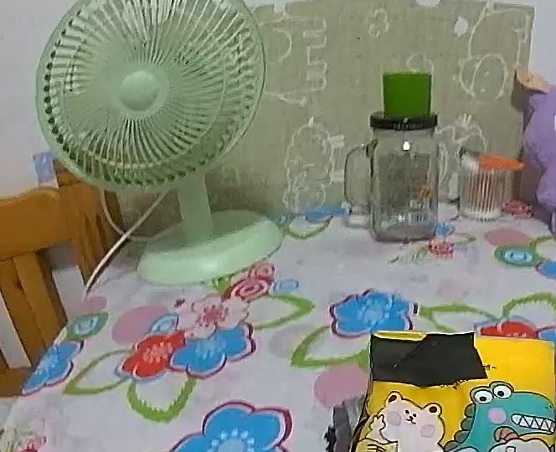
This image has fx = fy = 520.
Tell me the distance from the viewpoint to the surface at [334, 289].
Roughly 0.487 meters
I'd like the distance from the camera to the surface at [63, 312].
Roughly 0.777 meters
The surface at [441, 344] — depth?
Roughly 0.128 meters
